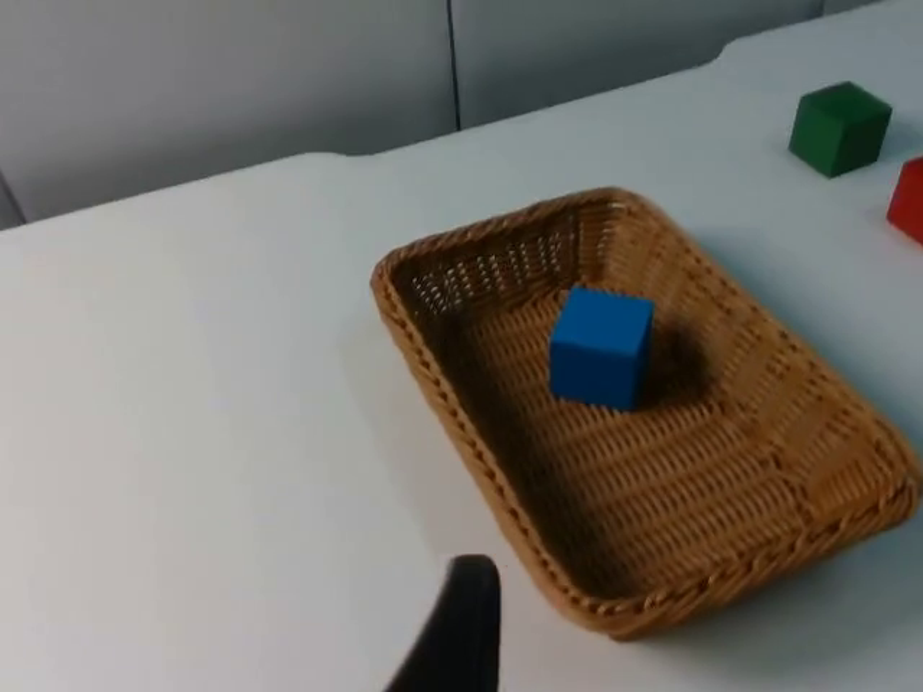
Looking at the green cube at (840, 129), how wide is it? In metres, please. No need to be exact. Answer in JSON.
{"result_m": 0.07}
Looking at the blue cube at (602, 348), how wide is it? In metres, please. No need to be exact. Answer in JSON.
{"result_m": 0.06}
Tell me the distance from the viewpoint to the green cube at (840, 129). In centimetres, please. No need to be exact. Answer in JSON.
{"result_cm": 68}
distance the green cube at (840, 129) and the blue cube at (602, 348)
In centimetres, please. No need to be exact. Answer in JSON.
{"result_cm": 32}
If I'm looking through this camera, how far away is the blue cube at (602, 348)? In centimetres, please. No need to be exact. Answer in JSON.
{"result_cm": 50}
